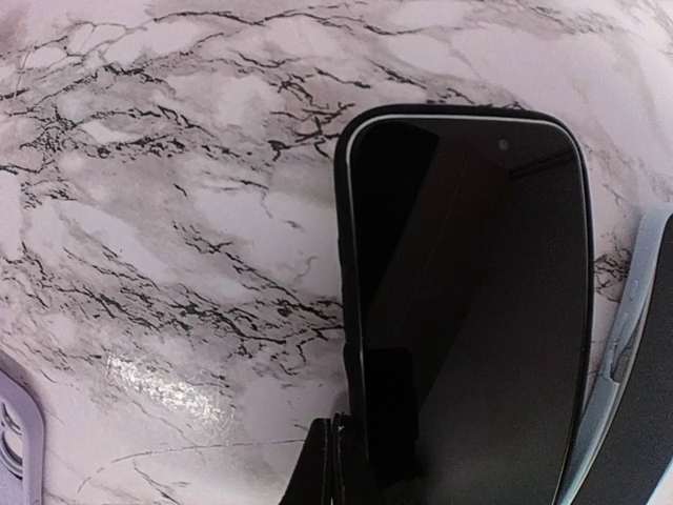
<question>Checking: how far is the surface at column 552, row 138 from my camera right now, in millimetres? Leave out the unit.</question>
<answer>97</answer>
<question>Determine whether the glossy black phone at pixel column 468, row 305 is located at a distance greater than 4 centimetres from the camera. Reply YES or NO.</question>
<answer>YES.</answer>
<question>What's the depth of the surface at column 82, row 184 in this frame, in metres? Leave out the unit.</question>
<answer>0.092</answer>
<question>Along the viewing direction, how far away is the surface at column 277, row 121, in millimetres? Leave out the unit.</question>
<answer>95</answer>
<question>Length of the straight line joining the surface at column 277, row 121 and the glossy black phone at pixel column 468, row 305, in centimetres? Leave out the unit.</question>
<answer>7.4</answer>
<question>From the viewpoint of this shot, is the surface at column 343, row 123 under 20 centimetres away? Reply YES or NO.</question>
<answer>YES.</answer>
